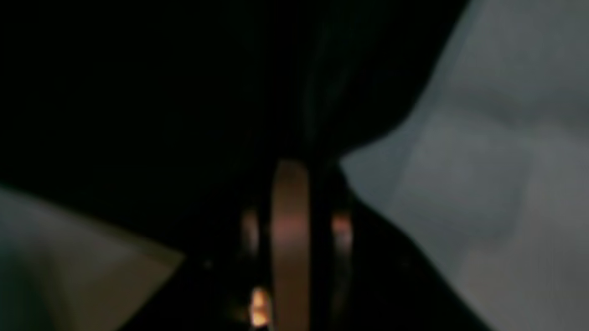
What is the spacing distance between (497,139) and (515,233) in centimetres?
2.7

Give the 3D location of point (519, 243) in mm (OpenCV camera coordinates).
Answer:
(64, 22, 126)

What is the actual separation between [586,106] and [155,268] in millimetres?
142

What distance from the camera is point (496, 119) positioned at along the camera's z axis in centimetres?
12.6

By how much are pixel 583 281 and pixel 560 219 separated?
0.019m

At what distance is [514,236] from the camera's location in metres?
0.126

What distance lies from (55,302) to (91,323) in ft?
0.060

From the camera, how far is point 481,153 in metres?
0.128

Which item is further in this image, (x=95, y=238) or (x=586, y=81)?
(x=95, y=238)

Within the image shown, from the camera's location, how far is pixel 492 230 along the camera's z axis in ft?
0.420

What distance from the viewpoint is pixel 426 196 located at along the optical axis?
13.3cm

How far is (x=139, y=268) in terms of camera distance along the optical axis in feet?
0.544

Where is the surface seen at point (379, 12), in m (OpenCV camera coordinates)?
(0.022, -0.038, 0.119)

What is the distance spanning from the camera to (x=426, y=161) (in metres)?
0.132

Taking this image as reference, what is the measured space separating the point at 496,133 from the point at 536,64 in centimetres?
2.0

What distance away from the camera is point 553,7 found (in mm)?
121

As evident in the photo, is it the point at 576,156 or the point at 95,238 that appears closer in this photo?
the point at 576,156

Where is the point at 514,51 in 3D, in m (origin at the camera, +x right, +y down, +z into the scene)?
(0.059, -0.030, 0.124)

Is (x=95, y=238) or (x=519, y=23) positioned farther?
(x=95, y=238)

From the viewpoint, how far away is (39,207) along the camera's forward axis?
17.7 cm

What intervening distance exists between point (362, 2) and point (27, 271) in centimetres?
16.8
